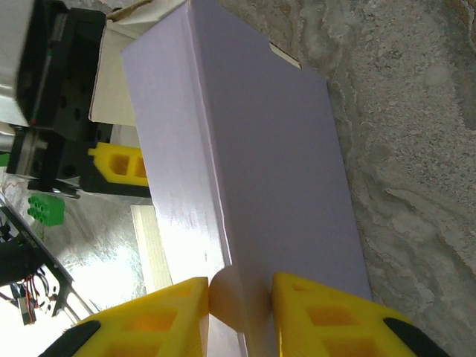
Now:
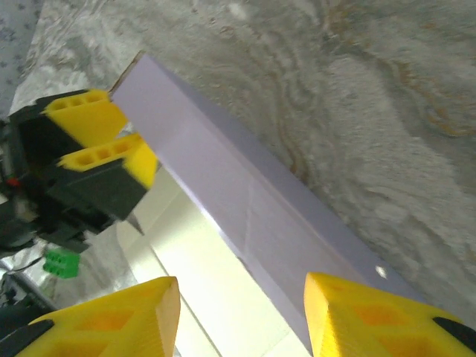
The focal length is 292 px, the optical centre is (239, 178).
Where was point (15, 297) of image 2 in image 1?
[9, 233]
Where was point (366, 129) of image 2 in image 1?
[403, 108]
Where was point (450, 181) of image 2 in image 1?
out of view
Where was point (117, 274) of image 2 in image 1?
[99, 230]
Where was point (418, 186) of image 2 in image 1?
[458, 199]
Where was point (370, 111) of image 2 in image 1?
[414, 81]
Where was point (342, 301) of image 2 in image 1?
on the gripper
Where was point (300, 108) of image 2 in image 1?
[317, 65]
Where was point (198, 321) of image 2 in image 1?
hidden
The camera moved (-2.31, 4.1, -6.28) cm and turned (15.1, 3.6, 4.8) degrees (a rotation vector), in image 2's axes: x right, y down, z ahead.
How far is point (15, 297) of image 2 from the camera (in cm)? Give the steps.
Same point in image 1: (9, 233)
Lens distortion: small
Corrected for the turn = (9, 233) rotated by (-15.1, -3.6, -4.8) degrees = (-39, 349)
Shift in x = -39 − 15 = -54 px
Pixels from centre = -39 − 239 = -278 px
Depth = (focal length × move right − pixels from centre × move ahead) / shift = (292 × (-2.31) − (-278) × (-6.28)) / (-54) = (-674.52 − 1745.84) / (-54) = -2420.36 / (-54) = 44.8 cm
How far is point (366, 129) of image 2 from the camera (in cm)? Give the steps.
Same point in image 1: (403, 108)
Lens distortion: small
Corrected for the turn = (403, 108) rotated by (-15.1, -3.6, -4.8) degrees = (372, 175)
Shift in y = 175 − 129 = 46 px
Pixels from centre = 175 − 178 = -3 px
Depth = (focal length × move down − pixels from centre × move ahead) / shift = (292 × 4.1 − (-3) × (-6.28)) / 46 = (1197.2 − 18.84) / 46 = 1178.36 / 46 = 25.6 cm
